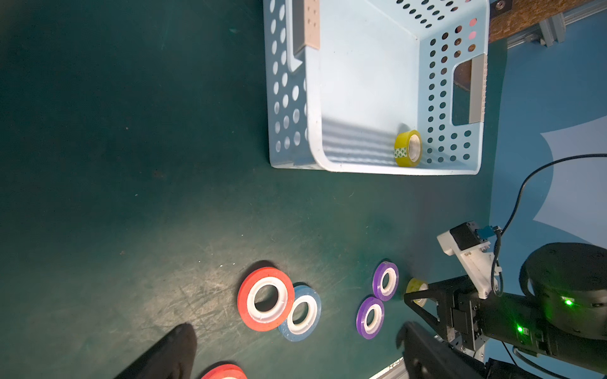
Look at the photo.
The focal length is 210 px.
In this image, how far are the gripper's fingertips from the blue tape roll at pixel (294, 332)?
[a] 8.4 centimeters [b] 15.2 centimeters
b
What's the sideways correction so the jaws line up with the red tape roll at pixel (262, 321)?
[a] 3.5 centimeters to the left [b] 3.5 centimeters to the right
a
Using the camera on my hand, how far up or down is the red tape roll at pixel (262, 321) from where I point?
[a] 9.5 centimeters down [b] 9.5 centimeters up
a
